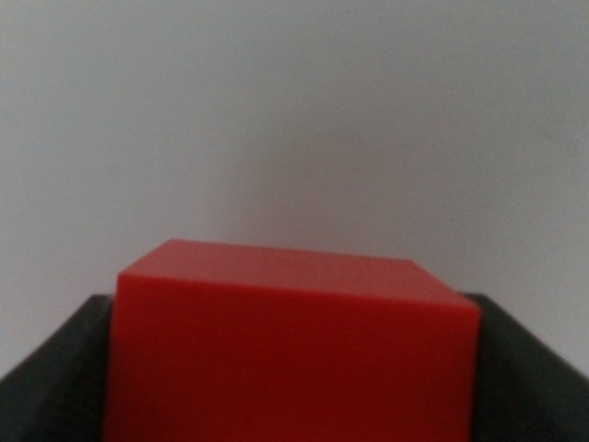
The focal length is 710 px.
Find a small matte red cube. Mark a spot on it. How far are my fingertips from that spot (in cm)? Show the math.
Where the fingertips would meet: pixel (274, 353), depth ≈ 11.9 cm
Small matte red cube: pixel (292, 346), depth ≈ 10.1 cm
Forward = object depth - fingertip depth = 10.1 - 11.9 = -1.8 cm
Right of the fingertips ≈ 0.1 cm
Down from the fingertips ≈ -0.6 cm
Straight-line distance = sqrt(forward^2 + right^2 + down^2) = sqrt((-1.8)^2 + 0.1^2 + (-0.6)^2) = 1.9 cm
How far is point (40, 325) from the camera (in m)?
0.168
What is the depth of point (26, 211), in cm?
17.0
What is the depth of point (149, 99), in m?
0.170
